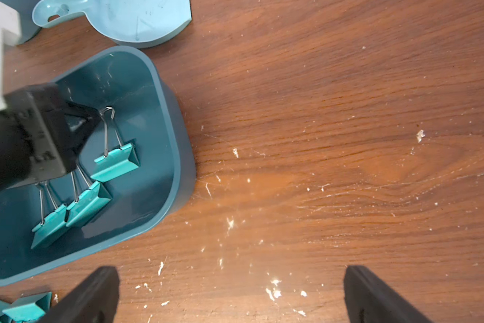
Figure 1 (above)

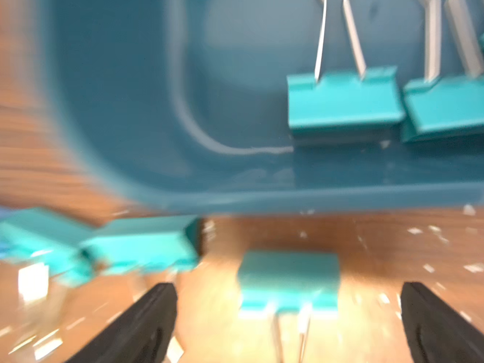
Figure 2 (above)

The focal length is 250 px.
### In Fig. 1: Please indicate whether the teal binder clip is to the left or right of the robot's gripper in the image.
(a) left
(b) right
a

